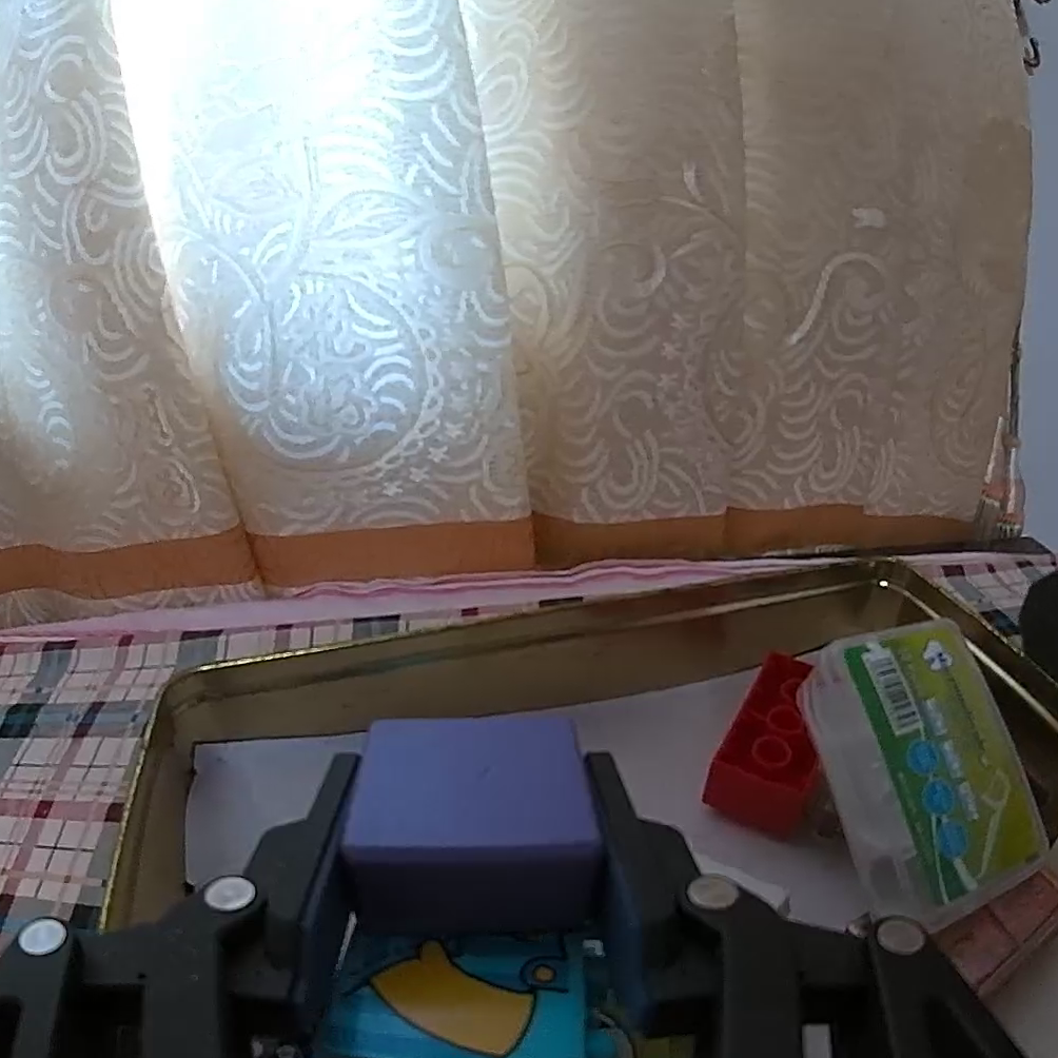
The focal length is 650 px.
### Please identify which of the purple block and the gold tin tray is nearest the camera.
The purple block

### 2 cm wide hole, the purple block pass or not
Nope

